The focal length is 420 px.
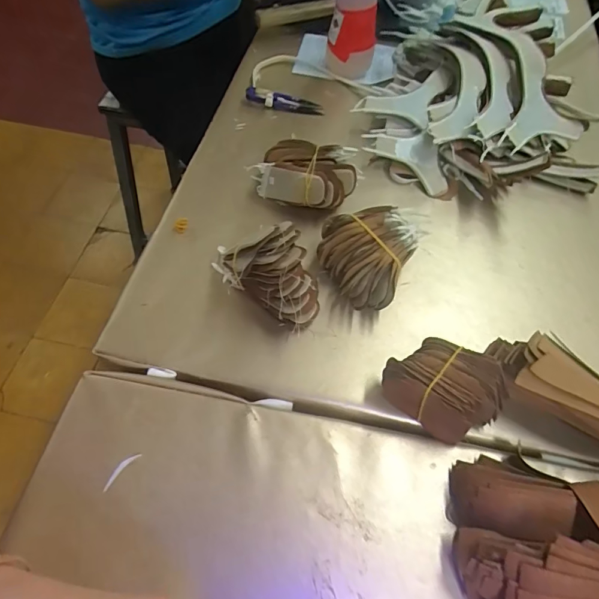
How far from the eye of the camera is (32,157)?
1.29m

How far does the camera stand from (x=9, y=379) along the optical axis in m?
1.03

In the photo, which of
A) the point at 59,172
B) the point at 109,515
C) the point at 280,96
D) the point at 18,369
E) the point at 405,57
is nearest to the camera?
the point at 109,515

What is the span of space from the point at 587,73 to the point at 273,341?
61.7 centimetres

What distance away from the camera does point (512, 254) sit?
1.407 ft

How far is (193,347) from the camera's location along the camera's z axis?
36.4cm

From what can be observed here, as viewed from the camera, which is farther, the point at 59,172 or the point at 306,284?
the point at 59,172

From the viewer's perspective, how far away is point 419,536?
29.4cm

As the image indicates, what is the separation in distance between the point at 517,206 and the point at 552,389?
0.24 metres

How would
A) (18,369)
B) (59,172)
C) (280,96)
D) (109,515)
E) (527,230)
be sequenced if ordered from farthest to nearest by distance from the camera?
(59,172) > (18,369) > (280,96) > (527,230) > (109,515)

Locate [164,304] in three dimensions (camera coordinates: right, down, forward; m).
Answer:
(-0.122, 0.005, 0.382)

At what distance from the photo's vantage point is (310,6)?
21.61 inches

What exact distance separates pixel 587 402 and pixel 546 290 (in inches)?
5.63

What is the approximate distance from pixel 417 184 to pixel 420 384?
25.5 centimetres

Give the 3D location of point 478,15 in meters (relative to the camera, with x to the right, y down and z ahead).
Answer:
(0.224, -0.355, 0.527)

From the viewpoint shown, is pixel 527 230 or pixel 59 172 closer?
pixel 527 230

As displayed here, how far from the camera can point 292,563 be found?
28.3 centimetres

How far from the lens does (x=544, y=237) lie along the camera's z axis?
44.0cm

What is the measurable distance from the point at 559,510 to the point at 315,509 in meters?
0.16

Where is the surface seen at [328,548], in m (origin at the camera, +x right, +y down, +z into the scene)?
(0.020, 0.171, 0.288)

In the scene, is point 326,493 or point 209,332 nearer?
point 326,493

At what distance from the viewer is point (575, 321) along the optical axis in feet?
1.30

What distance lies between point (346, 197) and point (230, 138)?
16.4cm
